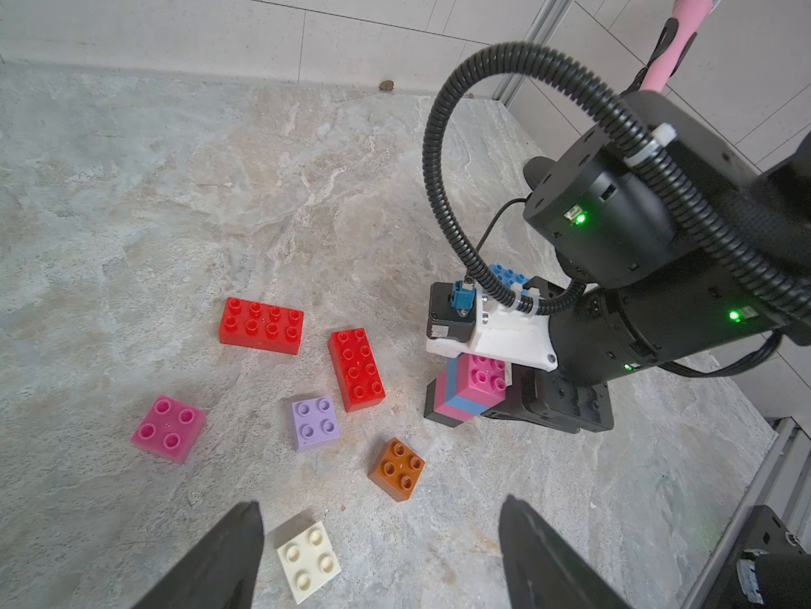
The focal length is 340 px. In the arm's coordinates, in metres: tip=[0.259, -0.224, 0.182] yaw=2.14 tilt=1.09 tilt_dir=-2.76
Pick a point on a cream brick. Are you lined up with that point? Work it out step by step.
Cream brick: at (309, 559)
Where the gripper would land if lowered straight down: (303, 539)
Offset right in the picture ≈ 0.004 m
Offset up in the picture ≈ -0.010 m
Picture right, in the arm's axes = (cos(yaw), sin(yaw)) = (cos(2.14), sin(2.14)) = (-0.539, 0.842)
Picture up, in the arm's axes = (-sin(yaw), cos(yaw)) = (-0.842, -0.539)
Move = offset right * picture right + offset up * picture up = 0.004 * (-0.539, 0.842) + (-0.010) * (-0.842, -0.539) = (0.006, 0.009) m
New position = tip + move = (0.259, -0.224) + (0.006, 0.009) = (0.265, -0.215) m
Length of the move = sqrt(0.006^2 + 0.009^2) = 0.011 m
Lined up (within 0.02 m)? 0.011 < 0.02, so yes
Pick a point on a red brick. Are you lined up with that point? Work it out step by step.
Red brick: at (357, 369)
Where the gripper would land if lowered straight down: (303, 539)
Offset right in the picture ≈ 0.030 m
Offset up in the picture ≈ 0.113 m
Picture right, in the arm's axes = (cos(yaw), sin(yaw)) = (cos(2.14), sin(2.14)) = (-0.539, 0.842)
Picture up, in the arm's axes = (-sin(yaw), cos(yaw)) = (-0.842, -0.539)
Move = offset right * picture right + offset up * picture up = 0.030 * (-0.539, 0.842) + 0.113 * (-0.842, -0.539) = (-0.111, -0.036) m
New position = tip + move = (0.259, -0.224) + (-0.111, -0.036) = (0.148, -0.260) m
Length of the move = sqrt((-0.111)^2 + (-0.036)^2) = 0.117 m
Lined up (within 0.02 m)? 0.117 >= 0.02, so no
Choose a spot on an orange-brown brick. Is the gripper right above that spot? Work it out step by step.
Orange-brown brick: at (395, 468)
Where the gripper would land if lowered straight down: (303, 539)
Offset right in the picture ≈ 0.062 m
Offset up in the picture ≈ 0.042 m
Picture right, in the arm's axes = (cos(yaw), sin(yaw)) = (cos(2.14), sin(2.14)) = (-0.539, 0.842)
Picture up, in the arm's axes = (-sin(yaw), cos(yaw)) = (-0.842, -0.539)
Move = offset right * picture right + offset up * picture up = 0.062 * (-0.539, 0.842) + 0.042 * (-0.842, -0.539) = (-0.069, 0.030) m
New position = tip + move = (0.259, -0.224) + (-0.069, 0.030) = (0.190, -0.194) m
Length of the move = sqrt((-0.069)^2 + 0.030^2) = 0.075 m
Lined up (within 0.02 m)? 0.075 >= 0.02, so no
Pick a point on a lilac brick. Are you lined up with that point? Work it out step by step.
Lilac brick: at (314, 422)
Where the gripper would land if lowered straight down: (303, 539)
Offset right in the picture ≈ -0.001 m
Offset up in the picture ≈ 0.068 m
Picture right, in the arm's axes = (cos(yaw), sin(yaw)) = (cos(2.14), sin(2.14)) = (-0.539, 0.842)
Picture up, in the arm's axes = (-sin(yaw), cos(yaw)) = (-0.842, -0.539)
Move = offset right * picture right + offset up * picture up = -0.001 * (-0.539, 0.842) + 0.068 * (-0.842, -0.539) = (-0.057, -0.037) m
New position = tip + move = (0.259, -0.224) + (-0.057, -0.037) = (0.202, -0.261) m
Length of the move = sqrt((-0.057)^2 + (-0.037)^2) = 0.068 m
Lined up (within 0.02 m)? 0.068 >= 0.02, so no
